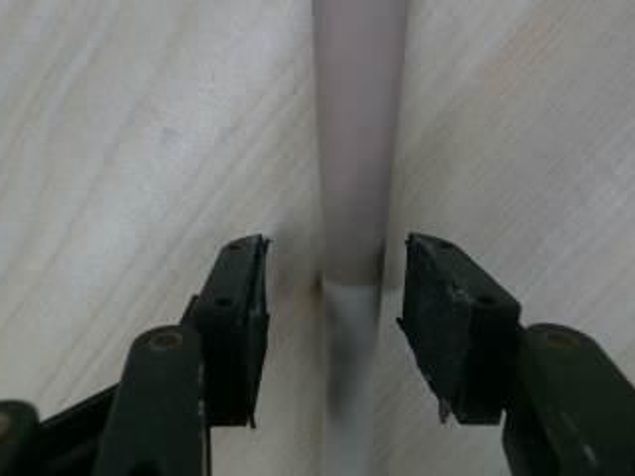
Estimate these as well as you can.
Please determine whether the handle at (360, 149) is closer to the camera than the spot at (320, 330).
Yes.

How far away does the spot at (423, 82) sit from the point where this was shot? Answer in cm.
11.3 centimeters.

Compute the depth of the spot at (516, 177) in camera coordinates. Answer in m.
0.117 meters.

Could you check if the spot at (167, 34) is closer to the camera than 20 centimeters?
Yes.

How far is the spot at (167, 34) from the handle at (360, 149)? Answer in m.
0.063 meters.

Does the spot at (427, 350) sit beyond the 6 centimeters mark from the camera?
Yes.

